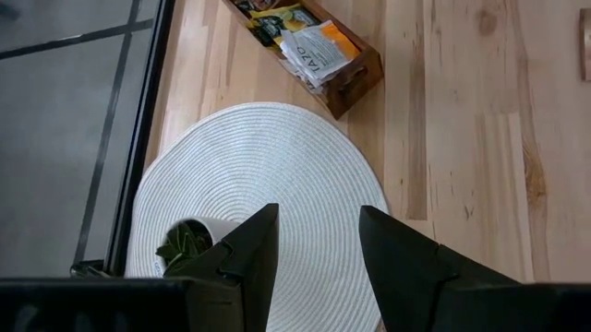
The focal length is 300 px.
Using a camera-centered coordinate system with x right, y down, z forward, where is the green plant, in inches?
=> (-4.4, 3.0, 12.0)
